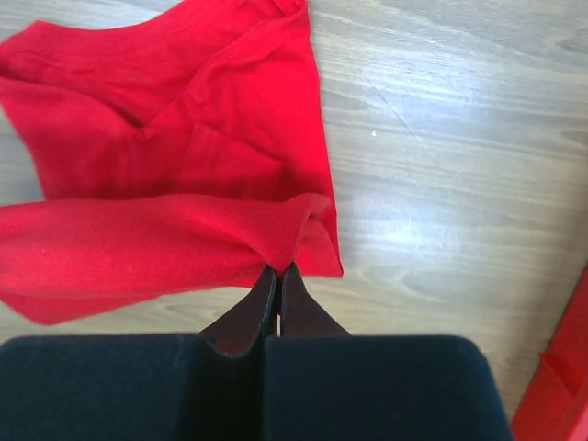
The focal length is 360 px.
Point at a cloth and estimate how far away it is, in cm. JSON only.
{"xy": [170, 129], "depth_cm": 28.2}
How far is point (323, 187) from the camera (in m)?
0.29
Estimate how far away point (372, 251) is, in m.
0.31
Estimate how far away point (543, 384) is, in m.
0.33
